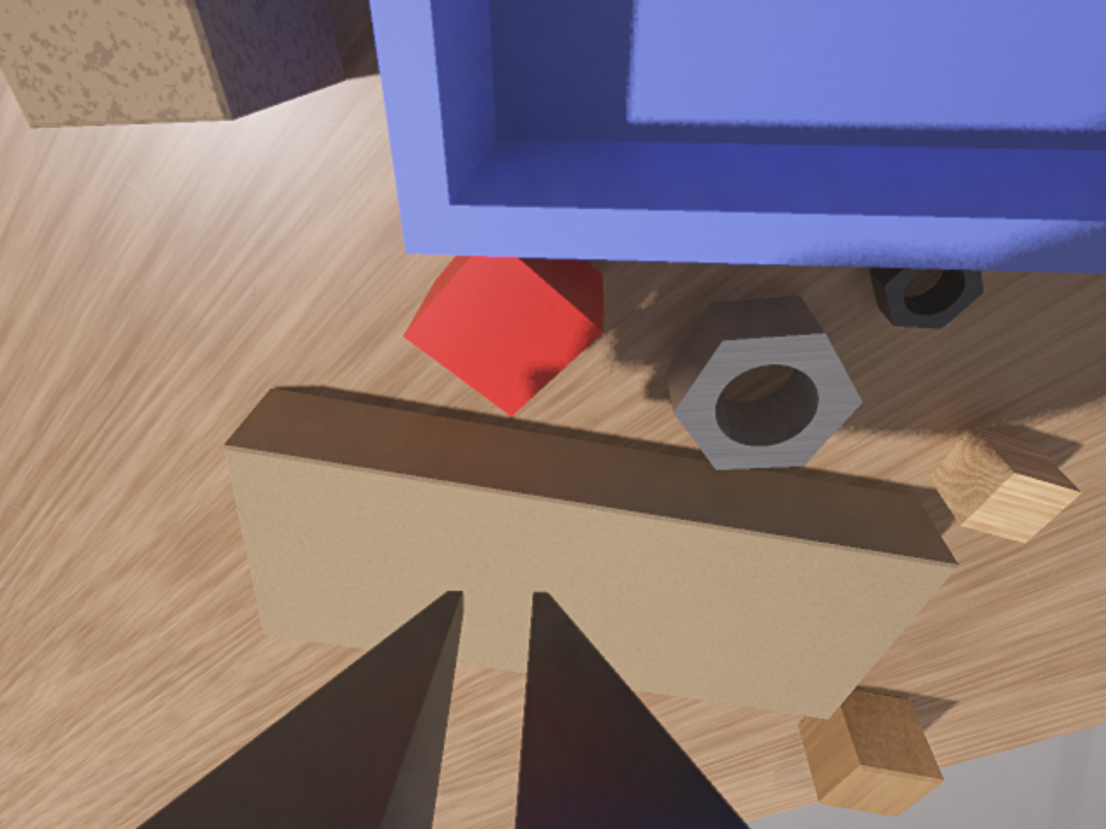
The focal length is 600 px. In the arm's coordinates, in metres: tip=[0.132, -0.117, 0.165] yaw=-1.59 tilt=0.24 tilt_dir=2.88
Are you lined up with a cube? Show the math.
Cube: at (508, 322)
Where the gripper would land: (532, 399)
Offset right in the picture ≈ -0.002 m
Offset up in the picture ≈ 0.040 m
Picture right, in the arm's axes = (cos(yaw), sin(yaw)) = (cos(-1.59), sin(-1.59)) = (-0.019, -1.000)
Picture up, in the arm's axes = (-sin(yaw), cos(yaw)) = (1.000, -0.019)
Move = offset right × picture right + offset up × picture up = -0.002 × (-0.019, -1.000) + 0.040 × (1.000, -0.019) = (0.040, 0.001) m
New position = tip + move = (0.132, -0.117) + (0.040, 0.001) = (0.172, -0.116) m
Distance to move = √(0.040² + 0.001²) = 0.040 m
Lined up (within 0.02 m)? 0.040 ≥ 0.02, so no
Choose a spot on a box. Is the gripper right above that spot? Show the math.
Box: at (584, 534)
Where the gripper would land: (532, 399)
Offset right in the picture ≈ 0.017 m
Offset up in the picture ≈ -0.024 m
Picture right, in the arm's axes = (cos(yaw), sin(yaw)) = (cos(-1.59), sin(-1.59)) = (-0.019, -1.000)
Picture up, in the arm's axes = (-sin(yaw), cos(yaw)) = (1.000, -0.019)
Move = offset right × picture right + offset up × picture up = 0.017 × (-0.019, -1.000) + (-0.024) × (1.000, -0.019) = (-0.024, -0.017) m
New position = tip + move = (0.132, -0.117) + (-0.024, -0.017) = (0.108, -0.134) m
Distance to move = √((-0.024)² + (-0.017)²) = 0.029 m
Lined up (within 0.02 m)? 0.029 ≥ 0.02, so no
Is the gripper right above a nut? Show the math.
Nut: at (776, 415)
Where the gripper would land: (532, 399)
Offset right in the picture ≈ 0.066 m
Offset up in the picture ≈ 0.005 m, ignoring height (the point only appears below the landing spot because of the viewpoint)
Picture right, in the arm's axes = (cos(yaw), sin(yaw)) = (cos(-1.59), sin(-1.59)) = (-0.019, -1.000)
Picture up, in the arm's axes = (-sin(yaw), cos(yaw)) = (1.000, -0.019)
Move = offset right × picture right + offset up × picture up = 0.066 × (-0.019, -1.000) + 0.005 × (1.000, -0.019) = (0.004, -0.066) m
New position = tip + move = (0.132, -0.117) + (0.004, -0.066) = (0.136, -0.183) m
Distance to move = √(0.004² + (-0.066)²) = 0.066 m
Lined up (within 0.02 m)? 0.066 ≥ 0.02, so no
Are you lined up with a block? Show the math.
Block: at (870, 755)
Where the gripper would land: (532, 399)
Offset right in the picture ≈ 0.128 m
Offset up in the picture ≈ -0.134 m
Picture right, in the arm's axes = (cos(yaw), sin(yaw)) = (cos(-1.59), sin(-1.59)) = (-0.019, -1.000)
Picture up, in the arm's axes = (-sin(yaw), cos(yaw)) = (1.000, -0.019)
Move = offset right × picture right + offset up × picture up = 0.128 × (-0.019, -1.000) + (-0.134) × (1.000, -0.019) = (-0.136, -0.125) m
New position = tip + move = (0.132, -0.117) + (-0.136, -0.125) = (-0.004, -0.242) m
Distance to move = √((-0.136)² + (-0.125)²) = 0.185 m
Lined up (within 0.02 m)? 0.185 ≥ 0.02, so no
